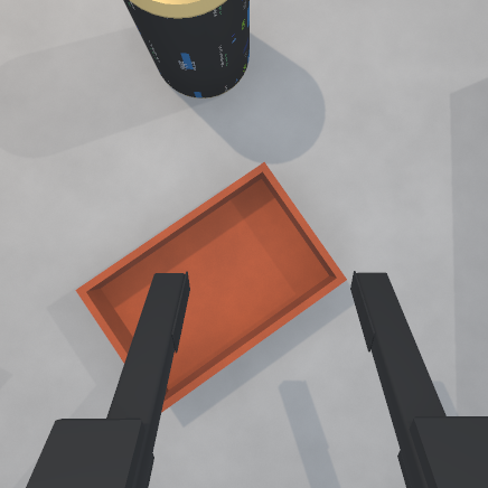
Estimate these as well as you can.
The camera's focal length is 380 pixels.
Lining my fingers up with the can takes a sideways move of 0.040 m left.
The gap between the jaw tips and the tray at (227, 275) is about 0.124 m.
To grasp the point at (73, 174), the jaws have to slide left.
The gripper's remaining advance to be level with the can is 0.096 m.
